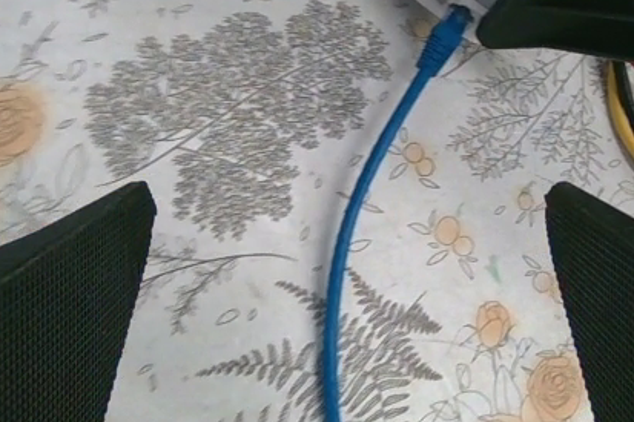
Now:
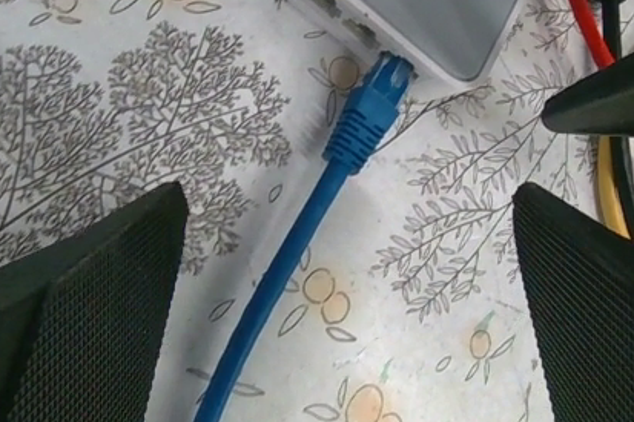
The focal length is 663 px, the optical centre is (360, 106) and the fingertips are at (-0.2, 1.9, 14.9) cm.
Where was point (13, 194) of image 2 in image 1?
[240, 88]
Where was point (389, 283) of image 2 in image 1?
[459, 155]
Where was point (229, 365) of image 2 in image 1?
[361, 185]
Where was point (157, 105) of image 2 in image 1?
[312, 44]
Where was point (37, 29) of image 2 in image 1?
[248, 3]
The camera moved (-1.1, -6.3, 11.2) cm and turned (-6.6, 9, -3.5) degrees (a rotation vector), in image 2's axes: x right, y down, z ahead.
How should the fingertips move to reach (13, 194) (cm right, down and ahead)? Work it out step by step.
Match in image 1: (240, 88)
Lens distortion: small
Without the rotation = (240, 88) rotated by (6.6, -9, 3.5) degrees = (130, -3)
Disparity in y = -3 − 194 = -197 px
Pixels from centre = -3 − 106 = -109 px
Depth = (focal length × move down − pixels from centre × move ahead) / disparity = (663 × (-6.3) − (-109) × 11.2) / (-197) = (-4176.9 − (-1220.8)) / (-197) = -2956.1 / (-197) = 15.0 cm
Right of the camera = (x − centre x) × depth / focal length = (13 − 360) × 15.0 / 663 = -7.9 cm
Down from the camera = (y − centre y) × depth / focal length = (194 − 106) × 15.0 / 663 = 2.0 cm
Offset = (right, down, depth) − fingertips = (-7.9, 2.0, 15.0) − (-0.2, 1.9, 14.9) = (-7.7, 0.1, 0.1) cm
If I closed now, would that point be between the fingertips? no
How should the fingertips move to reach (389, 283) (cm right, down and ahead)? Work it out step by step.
Match in image 1: (459, 155)
Lens distortion: small
Without the rotation = (459, 155) rotated by (6.6, -9, 3.5) degrees = (353, 81)
Disparity in y = 81 − 283 = -202 px
Pixels from centre = 81 − 106 = -25 px
Depth = (focal length × move down − pixels from centre × move ahead) / disparity = (663 × (-6.3) − (-25) × 11.2) / (-202) = (-4176.9 − (-280)) / (-202) = -3896.9 / (-202) = 19.3 cm
Right of the camera = (x − centre x) × depth / focal length = (389 − 360) × 19.3 / 663 = 0.8 cm
Down from the camera = (y − centre y) × depth / focal length = (283 − 106) × 19.3 / 663 = 5.2 cm
Offset = (right, down, depth) − fingertips = (0.8, 5.2, 19.3) − (-0.2, 1.9, 14.9) = (1.0, 3.3, 4.4) cm
If I closed now, would that point be between the fingertips? no
